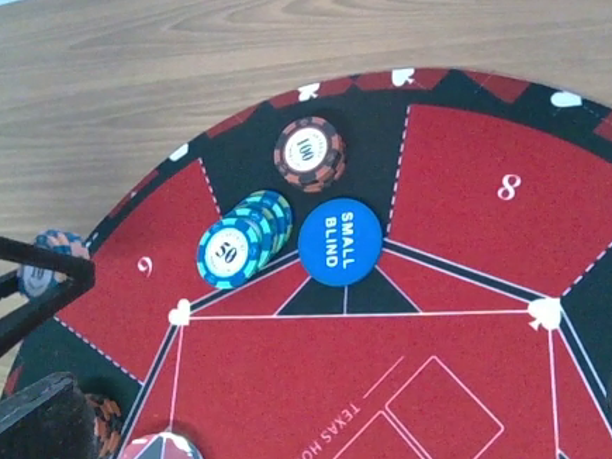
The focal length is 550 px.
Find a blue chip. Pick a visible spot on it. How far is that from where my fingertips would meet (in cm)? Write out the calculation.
Where the fingertips would meet: pixel (351, 399), depth ≈ 9.6 cm
Blue chip: pixel (341, 237), depth ≈ 29.9 cm
Forward = object depth - fingertip depth = 29.9 - 9.6 = 20.3 cm
Right of the fingertips ≈ -0.4 cm
Down from the fingertips ≈ -1.8 cm
Distance = √(forward² + right² + down²) = √(20.3² + (-0.4)² + (-1.8)²) = 20.4 cm
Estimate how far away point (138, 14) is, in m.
0.421
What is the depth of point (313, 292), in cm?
30.0
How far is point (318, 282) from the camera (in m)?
0.300
